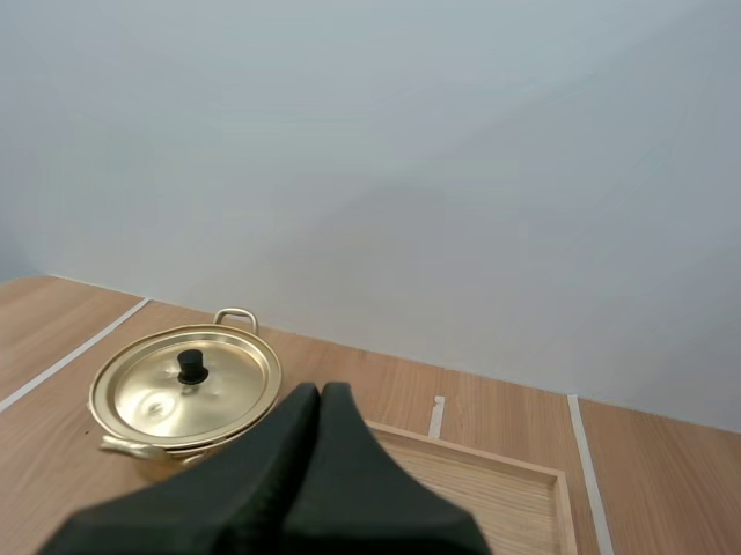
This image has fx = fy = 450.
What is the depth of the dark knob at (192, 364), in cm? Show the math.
Actual span ≈ 3.2 cm
Endpoints: (192, 349), (192, 384)
Span in pixels = 384 - 349 = 35 px
Distance from the camera = focal length * actual span / span in pixels = 450 * 3.2 / 35 = 41.1 cm
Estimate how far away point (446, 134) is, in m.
0.46
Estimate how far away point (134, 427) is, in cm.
37.5
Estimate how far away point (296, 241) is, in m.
0.56
